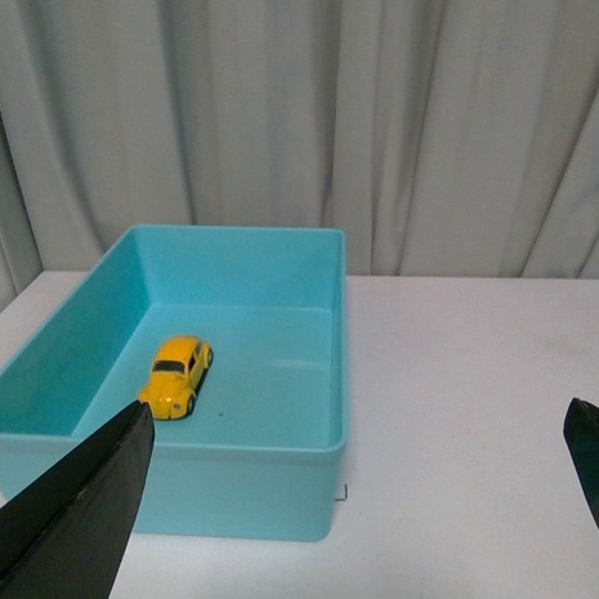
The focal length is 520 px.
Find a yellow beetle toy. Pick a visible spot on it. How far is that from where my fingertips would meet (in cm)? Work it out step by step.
Where the fingertips would meet: pixel (350, 405), depth ≈ 10.2 cm
Yellow beetle toy: pixel (178, 376), depth ≈ 43.4 cm
Forward = object depth − fingertip depth = 43.4 − 10.2 = 33.2 cm
Right of the fingertips ≈ -11.6 cm
Down from the fingertips ≈ 4.6 cm
Distance = √(forward² + right² + down²) = √(33.2² + (-11.6)² + 4.6²) = 35.5 cm
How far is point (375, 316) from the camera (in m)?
0.619
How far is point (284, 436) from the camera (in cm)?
42.7
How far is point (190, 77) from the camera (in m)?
0.560
